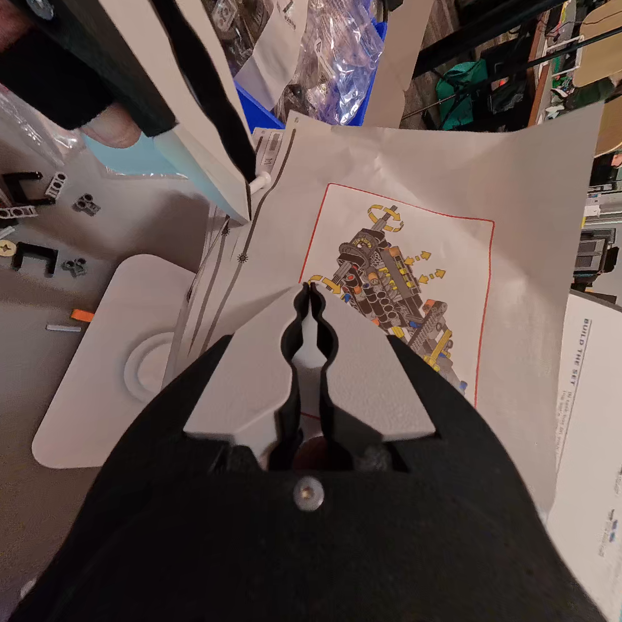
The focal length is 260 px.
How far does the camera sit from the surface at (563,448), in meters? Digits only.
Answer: 0.170
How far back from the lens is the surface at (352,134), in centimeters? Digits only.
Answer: 19.5
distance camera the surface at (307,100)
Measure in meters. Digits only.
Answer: 0.277
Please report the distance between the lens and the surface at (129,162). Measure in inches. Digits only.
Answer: 4.9
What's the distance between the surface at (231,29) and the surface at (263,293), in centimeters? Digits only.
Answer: 22.9
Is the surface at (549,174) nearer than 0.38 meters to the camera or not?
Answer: Yep.
